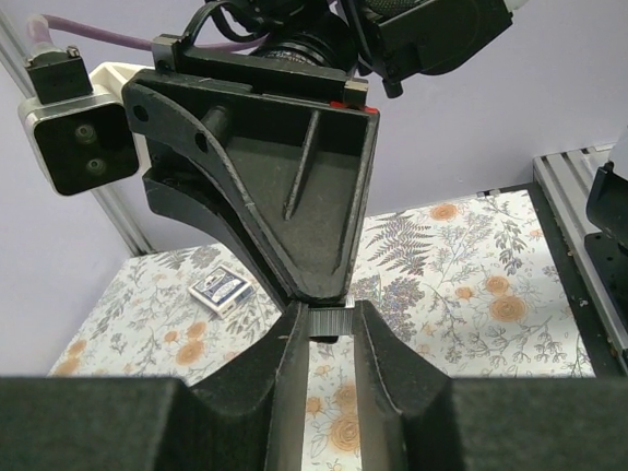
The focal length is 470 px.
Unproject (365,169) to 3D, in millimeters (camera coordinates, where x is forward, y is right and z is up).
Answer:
(175, 19, 24)

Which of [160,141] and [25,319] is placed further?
[25,319]

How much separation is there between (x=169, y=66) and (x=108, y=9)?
1.940 ft

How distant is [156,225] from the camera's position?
0.912 m

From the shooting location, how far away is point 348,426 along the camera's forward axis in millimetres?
464

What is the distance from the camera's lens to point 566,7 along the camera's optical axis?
0.602 m

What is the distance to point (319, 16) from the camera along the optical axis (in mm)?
257

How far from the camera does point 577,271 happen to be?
53.4 cm

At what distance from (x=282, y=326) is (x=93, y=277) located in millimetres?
797

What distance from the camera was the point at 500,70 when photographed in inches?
26.05

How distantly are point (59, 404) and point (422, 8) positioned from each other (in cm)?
24.8

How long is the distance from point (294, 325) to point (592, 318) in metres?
0.480

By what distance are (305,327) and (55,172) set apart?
0.163 metres

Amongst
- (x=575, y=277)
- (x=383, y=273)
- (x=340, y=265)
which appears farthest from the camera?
(x=383, y=273)

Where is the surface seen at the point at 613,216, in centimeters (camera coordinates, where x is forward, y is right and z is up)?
(40.7, 27.0, 1.7)

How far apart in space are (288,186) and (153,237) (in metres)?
0.804

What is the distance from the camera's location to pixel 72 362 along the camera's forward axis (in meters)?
0.695

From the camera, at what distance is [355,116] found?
7.08 inches

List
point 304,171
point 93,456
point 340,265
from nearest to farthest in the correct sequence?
point 93,456, point 340,265, point 304,171

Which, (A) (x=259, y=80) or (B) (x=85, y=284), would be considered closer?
(A) (x=259, y=80)

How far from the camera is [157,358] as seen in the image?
64.2 cm

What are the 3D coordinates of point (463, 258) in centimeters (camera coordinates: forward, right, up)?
(60.5, 19.6, -3.0)

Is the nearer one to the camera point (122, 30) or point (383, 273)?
point (383, 273)
